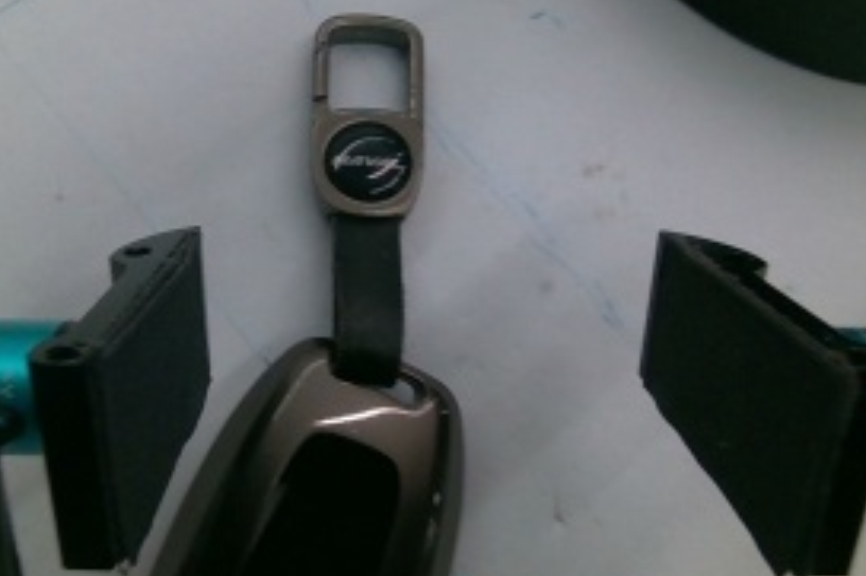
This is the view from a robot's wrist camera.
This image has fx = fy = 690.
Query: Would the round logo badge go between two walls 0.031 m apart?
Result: yes
